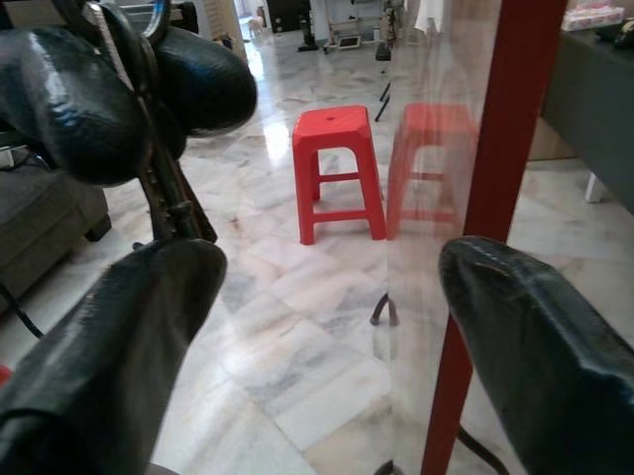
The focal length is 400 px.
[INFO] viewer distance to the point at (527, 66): 13.0 cm
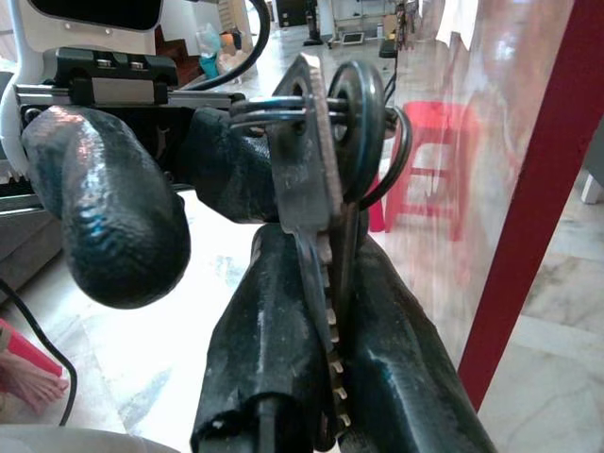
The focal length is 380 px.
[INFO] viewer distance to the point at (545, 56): 11.7 cm
